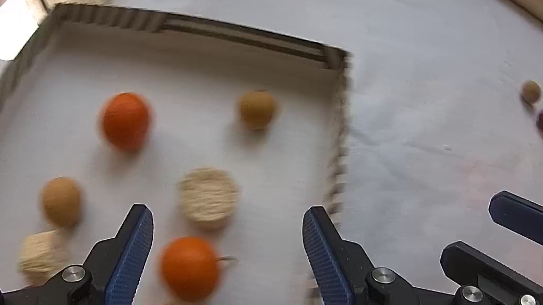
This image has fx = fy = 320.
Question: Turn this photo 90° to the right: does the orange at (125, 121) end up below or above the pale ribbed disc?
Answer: above

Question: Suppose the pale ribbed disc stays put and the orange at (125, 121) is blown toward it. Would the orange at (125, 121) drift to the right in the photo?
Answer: yes

